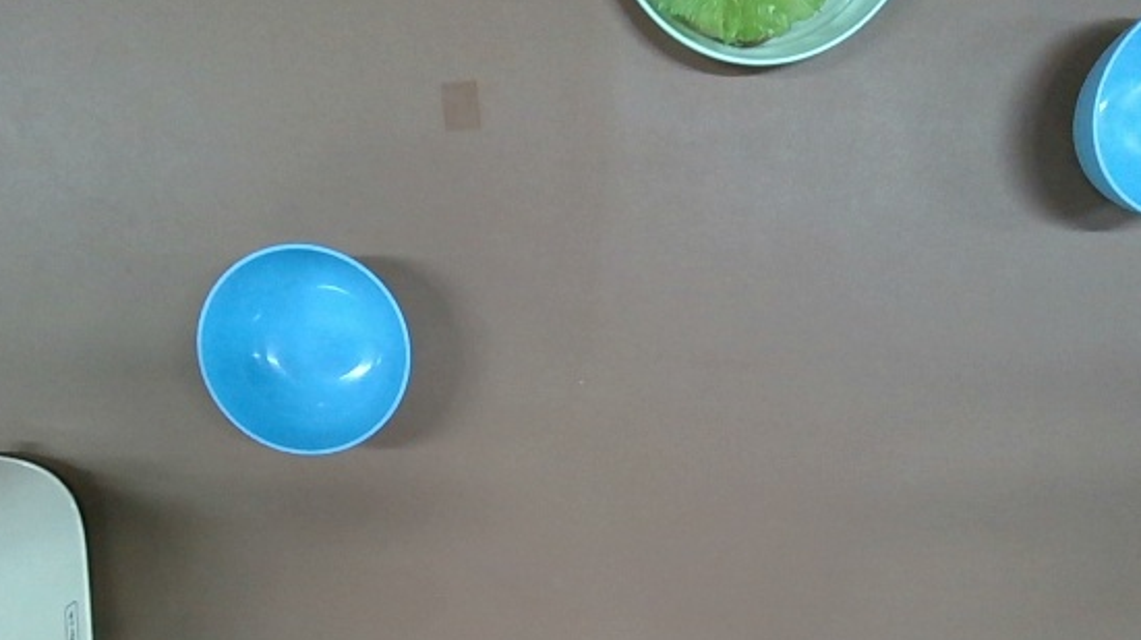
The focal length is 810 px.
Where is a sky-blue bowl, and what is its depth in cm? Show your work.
Pixel: (303, 334)
Edges: (197, 348), (408, 348)
Apparent size = 408 − 197 = 211 px
Physical size ≈ 13.2 cm
Depth = focal length × physical size / apparent size = 810 × 13.2 / 211 = 50.7 cm
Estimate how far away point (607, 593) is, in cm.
60.8
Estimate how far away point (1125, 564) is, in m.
0.612
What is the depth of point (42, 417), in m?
0.568
